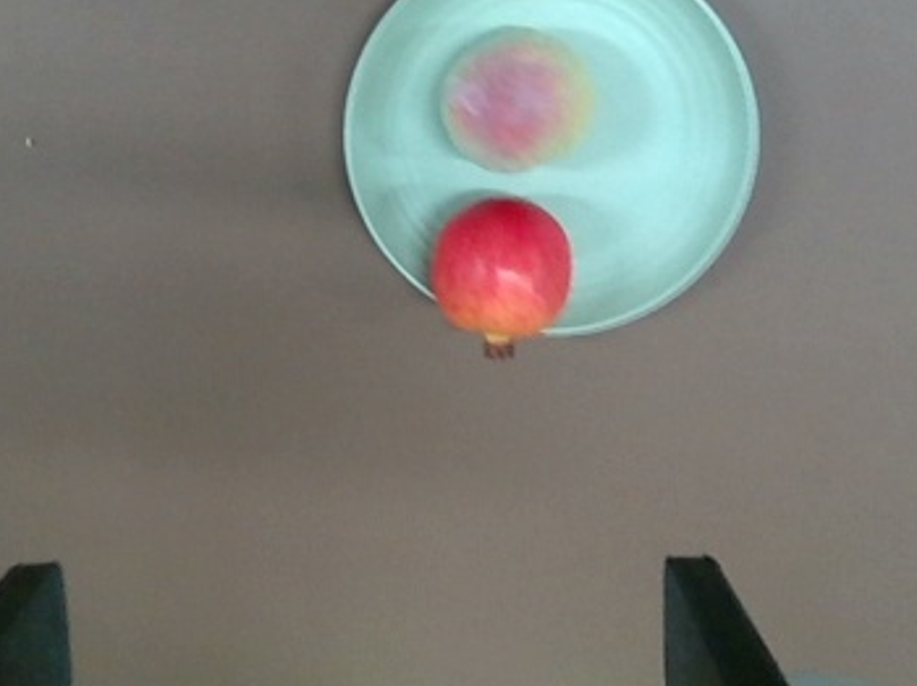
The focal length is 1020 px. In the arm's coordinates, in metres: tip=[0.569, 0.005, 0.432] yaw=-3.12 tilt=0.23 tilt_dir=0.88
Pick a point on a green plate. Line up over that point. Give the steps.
Green plate: pixel (651, 195)
Going straight down, the gripper lands at: (514, 118)
Error right in the image ≈ 0.075 m
Error up in the image ≈ -0.056 m
Image right, in the arm's axes = (cos(yaw), sin(yaw)) = (cos(-3.12), sin(-3.12)) = (-1.000, -0.022)
Image up, in the arm's axes = (-sin(yaw), cos(yaw)) = (0.022, -1.000)
Move = error right × image right + error up × image up = 0.075 × (-1.000, -0.022) + (-0.056) × (0.022, -1.000) = (-0.076, 0.054) m
Goal = tip + move = (0.569, 0.005) + (-0.076, 0.054) = (0.493, 0.059) m
Distance to move = √((-0.076)² + 0.054²) = 0.093 m
Lined up before moving (within 0.02 m)? 0.093 ≥ 0.02, so no
